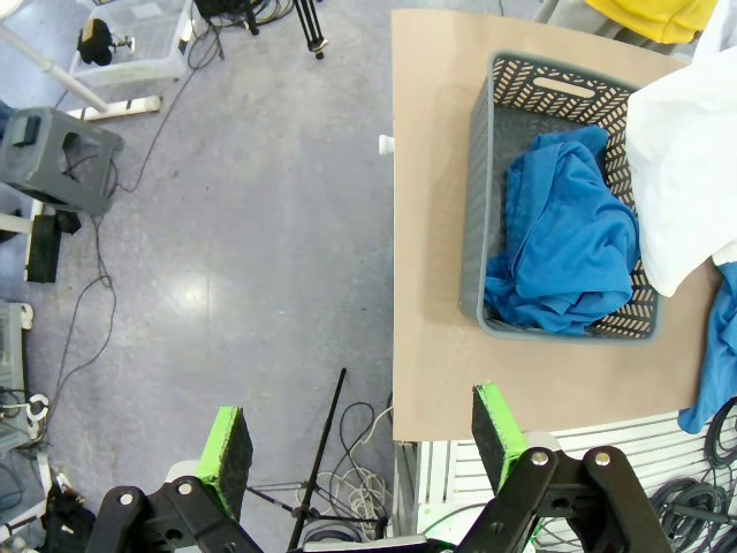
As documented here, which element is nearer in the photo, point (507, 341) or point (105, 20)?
point (507, 341)

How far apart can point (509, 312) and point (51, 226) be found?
1.688m

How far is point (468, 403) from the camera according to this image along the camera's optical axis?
50.2 centimetres

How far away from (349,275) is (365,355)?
0.881 feet

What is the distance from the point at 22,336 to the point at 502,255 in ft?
6.302

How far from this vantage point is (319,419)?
1.361 metres

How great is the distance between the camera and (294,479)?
4.448ft

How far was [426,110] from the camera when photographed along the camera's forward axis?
20.07 inches

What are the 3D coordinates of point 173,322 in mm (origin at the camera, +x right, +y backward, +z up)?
(-693, -1376, -152)

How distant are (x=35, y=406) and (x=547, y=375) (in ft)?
6.083

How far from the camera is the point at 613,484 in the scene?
0.081 meters

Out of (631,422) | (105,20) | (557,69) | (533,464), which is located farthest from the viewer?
(105,20)

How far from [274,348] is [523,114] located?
1.108 m

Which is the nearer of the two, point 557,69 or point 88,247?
point 557,69

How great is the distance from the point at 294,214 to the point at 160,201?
1.703 ft

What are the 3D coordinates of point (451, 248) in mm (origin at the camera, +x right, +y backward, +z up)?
(104, -505, 38)

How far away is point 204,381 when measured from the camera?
4.491ft

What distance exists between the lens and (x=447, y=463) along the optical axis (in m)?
0.639

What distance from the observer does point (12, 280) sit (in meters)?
1.380

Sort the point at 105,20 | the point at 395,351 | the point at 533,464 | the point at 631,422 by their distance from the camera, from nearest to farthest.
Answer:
the point at 533,464 → the point at 395,351 → the point at 631,422 → the point at 105,20

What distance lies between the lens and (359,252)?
4.516 feet

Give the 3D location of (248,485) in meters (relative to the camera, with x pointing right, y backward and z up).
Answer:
(-0.436, -1.357, -0.755)

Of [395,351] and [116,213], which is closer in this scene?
[395,351]
